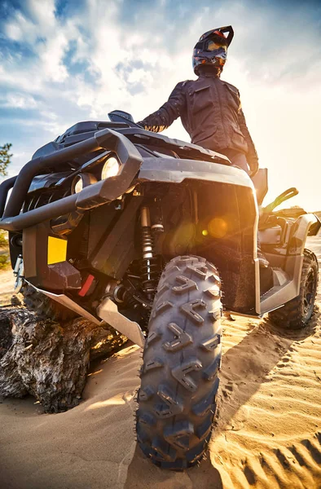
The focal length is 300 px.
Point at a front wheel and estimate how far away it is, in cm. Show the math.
Location: (180, 365)
Edge pixels: (169, 468), (193, 256)
Span in the image = sqrt((193 - 169)^2 + (468 - 256)^2) = 213 px
Real span ≈ 60.6 cm
Distance = focal length * real span / span in the image = 300 * 60.6 / 213 = 85.4 cm
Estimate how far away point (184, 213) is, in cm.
129.6
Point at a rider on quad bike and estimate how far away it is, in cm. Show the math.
Location: (209, 105)
Edge pixels: (196, 43), (235, 165)
Span in the image = sqrt((235 - 196)^2 + (165 - 43)^2) = 128 px
Real span ≈ 77.5 cm
Distance = focal length * real span / span in the image = 300 * 77.5 / 128 = 181.6 cm
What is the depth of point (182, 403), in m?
0.833
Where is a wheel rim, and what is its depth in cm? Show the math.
Location: (310, 293)
Edge pixels: (306, 318), (312, 268)
Span in the image = sqrt((312 - 306)^2 + (318 - 268)^2) = 50 px
Real span ≈ 35.3 cm
Distance = focal length * real span / span in the image = 300 * 35.3 / 50 = 211.8 cm
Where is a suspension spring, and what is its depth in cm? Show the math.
Location: (148, 257)
Edge pixels: (145, 207), (151, 298)
Span in the image = sqrt((151 - 145)^2 + (298 - 207)^2) = 91 px
Real span ≈ 36.3 cm
Distance = focal length * real span / span in the image = 300 * 36.3 / 91 = 119.7 cm
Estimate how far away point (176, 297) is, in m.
0.934
